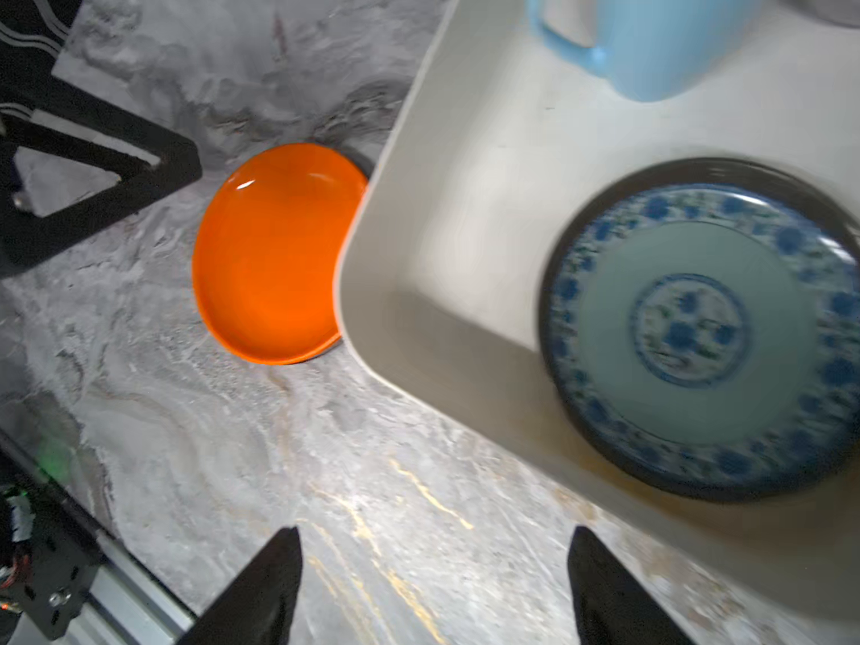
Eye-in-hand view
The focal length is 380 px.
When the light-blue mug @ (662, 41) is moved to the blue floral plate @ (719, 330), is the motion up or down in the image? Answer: Down.
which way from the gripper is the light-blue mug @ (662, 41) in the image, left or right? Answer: Right.
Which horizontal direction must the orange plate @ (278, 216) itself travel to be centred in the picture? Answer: Right.
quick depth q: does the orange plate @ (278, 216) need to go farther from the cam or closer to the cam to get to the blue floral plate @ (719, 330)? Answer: Closer.
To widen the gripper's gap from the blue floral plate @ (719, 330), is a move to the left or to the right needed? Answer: Left.
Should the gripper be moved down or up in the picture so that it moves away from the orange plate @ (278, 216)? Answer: Down.
